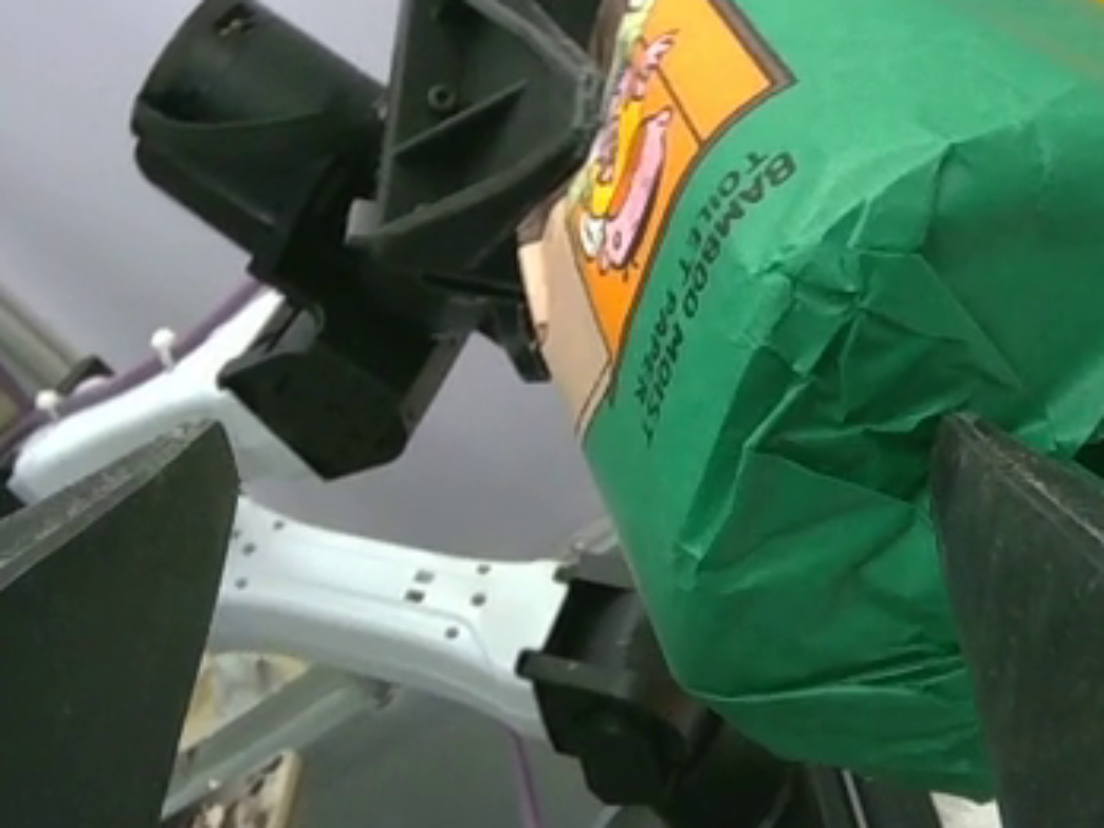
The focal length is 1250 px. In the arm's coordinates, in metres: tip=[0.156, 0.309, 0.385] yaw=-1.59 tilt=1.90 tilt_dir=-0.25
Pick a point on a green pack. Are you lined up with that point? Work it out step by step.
Green pack: pixel (896, 185)
Going straight down, the gripper lands at: (649, 537)
Gap right in the image ≈ 0.049 m
Gap up in the image ≈ -0.005 m (measured parallel to the ground, though from here the point appears above the landing spot)
Image right, in the arm's axes = (cos(yaw), sin(yaw)) = (cos(-1.59), sin(-1.59)) = (-0.019, -1.000)
Image up, in the arm's axes = (-sin(yaw), cos(yaw)) = (1.000, -0.019)
Move = gap right × image right + gap up × image up = 0.049 × (-0.019, -1.000) + (-0.005) × (1.000, -0.019) = (-0.006, -0.049) m
New position = tip + move = (0.156, 0.309) + (-0.006, -0.049) = (0.150, 0.260) m
Distance to move = √((-0.006)² + (-0.049)²) = 0.049 m
Lined up (within 0.02 m)? 0.049 ≥ 0.02, so no
